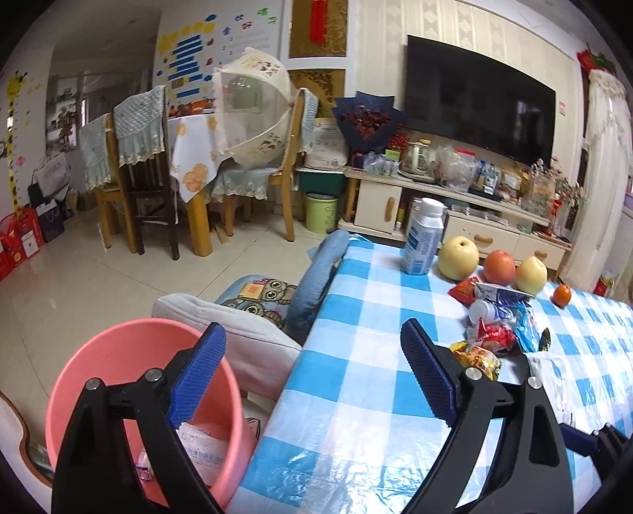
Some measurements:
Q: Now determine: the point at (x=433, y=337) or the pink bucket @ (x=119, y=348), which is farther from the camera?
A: The point at (x=433, y=337)
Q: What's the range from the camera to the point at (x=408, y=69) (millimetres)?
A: 1120 millimetres
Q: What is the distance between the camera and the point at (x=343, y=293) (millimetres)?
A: 362 millimetres
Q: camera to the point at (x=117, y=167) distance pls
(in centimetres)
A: 93.8 centimetres
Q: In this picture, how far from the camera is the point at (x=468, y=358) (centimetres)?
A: 20.2 centimetres
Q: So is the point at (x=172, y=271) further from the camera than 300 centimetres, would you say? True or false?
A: False
